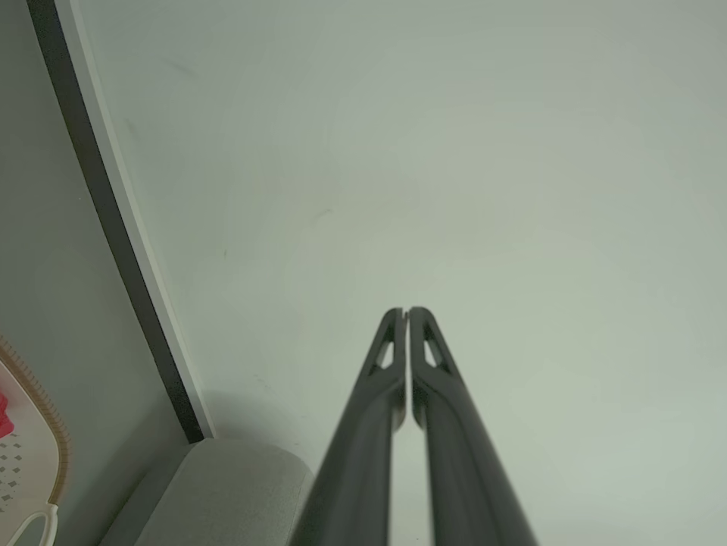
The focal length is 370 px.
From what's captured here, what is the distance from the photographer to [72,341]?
23.21 inches

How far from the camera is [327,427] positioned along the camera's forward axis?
830 millimetres

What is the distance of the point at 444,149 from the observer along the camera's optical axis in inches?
21.54

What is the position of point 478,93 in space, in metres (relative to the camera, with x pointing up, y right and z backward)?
(0.250, 0.160, -0.510)

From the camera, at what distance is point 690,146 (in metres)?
0.50

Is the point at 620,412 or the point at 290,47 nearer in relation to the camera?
the point at 290,47

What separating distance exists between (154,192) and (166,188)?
24 mm

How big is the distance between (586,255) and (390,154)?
369 mm

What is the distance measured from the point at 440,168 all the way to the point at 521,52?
7.19 inches

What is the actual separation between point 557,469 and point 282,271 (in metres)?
0.80

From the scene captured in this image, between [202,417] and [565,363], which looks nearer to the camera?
[565,363]

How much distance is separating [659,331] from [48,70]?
108.6cm

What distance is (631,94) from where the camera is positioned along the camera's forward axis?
0.49 metres

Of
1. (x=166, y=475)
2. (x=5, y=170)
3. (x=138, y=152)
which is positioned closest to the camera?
(x=5, y=170)

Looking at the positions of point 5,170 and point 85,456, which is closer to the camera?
point 5,170

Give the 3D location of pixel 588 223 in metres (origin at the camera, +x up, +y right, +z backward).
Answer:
(0.082, 0.367, -0.572)

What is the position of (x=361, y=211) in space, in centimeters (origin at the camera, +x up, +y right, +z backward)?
(9.8, -0.2, -60.3)

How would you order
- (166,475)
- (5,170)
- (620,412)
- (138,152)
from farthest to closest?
(620,412), (166,475), (138,152), (5,170)

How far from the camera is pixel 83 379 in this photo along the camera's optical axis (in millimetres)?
609

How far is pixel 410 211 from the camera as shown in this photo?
59.4 cm

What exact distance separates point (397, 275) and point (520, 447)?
53.0cm

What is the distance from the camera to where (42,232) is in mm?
546

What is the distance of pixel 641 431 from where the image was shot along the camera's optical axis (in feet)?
2.49
